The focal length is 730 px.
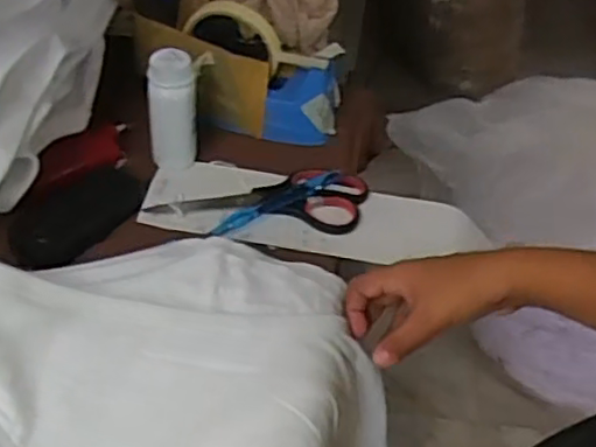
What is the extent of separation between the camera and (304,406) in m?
0.479

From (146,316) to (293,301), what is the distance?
0.341ft

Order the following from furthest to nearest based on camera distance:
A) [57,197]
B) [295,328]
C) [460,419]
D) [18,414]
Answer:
1. [460,419]
2. [57,197]
3. [295,328]
4. [18,414]

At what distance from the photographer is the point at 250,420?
46.6 cm

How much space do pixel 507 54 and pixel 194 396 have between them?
70.35 inches

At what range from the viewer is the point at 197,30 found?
66.2 cm

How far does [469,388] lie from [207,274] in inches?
41.83

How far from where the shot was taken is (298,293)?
530 mm

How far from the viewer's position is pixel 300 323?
513 millimetres

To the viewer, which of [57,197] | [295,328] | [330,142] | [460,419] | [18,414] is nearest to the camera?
[18,414]

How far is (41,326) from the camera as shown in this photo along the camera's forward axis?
1.534 ft

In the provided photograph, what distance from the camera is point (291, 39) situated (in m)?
0.834

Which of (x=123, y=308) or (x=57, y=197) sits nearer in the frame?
(x=123, y=308)

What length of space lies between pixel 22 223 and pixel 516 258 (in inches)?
14.28

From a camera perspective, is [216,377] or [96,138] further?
[96,138]

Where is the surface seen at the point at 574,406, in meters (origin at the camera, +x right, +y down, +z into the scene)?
(0.552, 0.366, 1.454)

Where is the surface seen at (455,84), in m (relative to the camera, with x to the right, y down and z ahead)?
(0.441, -0.388, 2.035)

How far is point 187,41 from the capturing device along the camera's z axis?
0.626 meters

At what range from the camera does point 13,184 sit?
0.527 m

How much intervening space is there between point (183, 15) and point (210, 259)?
23.6cm

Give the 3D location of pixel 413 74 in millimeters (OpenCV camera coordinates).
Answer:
(341, -441, 2152)

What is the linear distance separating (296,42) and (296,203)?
0.294 m

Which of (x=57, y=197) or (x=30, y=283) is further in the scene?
(x=57, y=197)
